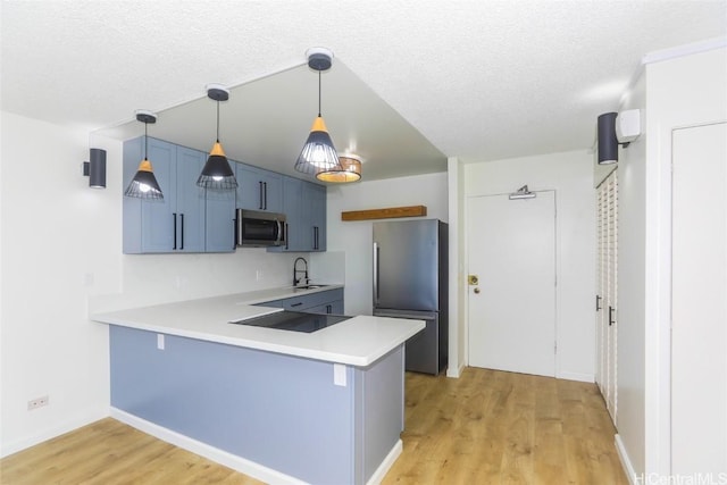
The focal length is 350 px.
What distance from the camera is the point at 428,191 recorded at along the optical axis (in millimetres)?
4535

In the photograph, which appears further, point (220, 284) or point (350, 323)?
point (220, 284)

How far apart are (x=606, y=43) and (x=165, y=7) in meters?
1.89

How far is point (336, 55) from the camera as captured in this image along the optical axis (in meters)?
1.68

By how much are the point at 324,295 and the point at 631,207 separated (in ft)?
11.2

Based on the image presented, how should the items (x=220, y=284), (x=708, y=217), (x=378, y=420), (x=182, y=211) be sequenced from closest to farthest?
1. (x=708, y=217)
2. (x=378, y=420)
3. (x=182, y=211)
4. (x=220, y=284)

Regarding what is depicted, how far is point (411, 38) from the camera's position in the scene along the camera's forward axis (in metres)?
1.54

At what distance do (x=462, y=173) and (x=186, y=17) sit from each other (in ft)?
10.3

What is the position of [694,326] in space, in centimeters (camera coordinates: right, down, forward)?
(157, 40, 166)

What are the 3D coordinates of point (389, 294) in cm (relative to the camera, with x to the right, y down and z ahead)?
(29, 60, 401)

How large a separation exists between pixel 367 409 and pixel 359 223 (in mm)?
3272

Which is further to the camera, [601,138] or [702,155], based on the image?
[601,138]

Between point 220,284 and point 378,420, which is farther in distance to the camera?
point 220,284

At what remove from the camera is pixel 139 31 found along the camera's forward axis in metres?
1.50

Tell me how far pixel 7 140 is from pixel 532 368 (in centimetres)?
488

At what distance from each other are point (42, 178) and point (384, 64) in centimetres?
260

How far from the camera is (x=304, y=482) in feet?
6.44

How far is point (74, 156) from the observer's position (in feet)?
8.98

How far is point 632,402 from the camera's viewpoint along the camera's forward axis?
2.05 m

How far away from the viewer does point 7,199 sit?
2383mm

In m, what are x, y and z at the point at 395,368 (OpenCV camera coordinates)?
(0.21, 0.83, 2.32)

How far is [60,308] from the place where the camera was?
264cm

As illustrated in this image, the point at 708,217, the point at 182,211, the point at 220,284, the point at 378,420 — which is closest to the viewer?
the point at 708,217
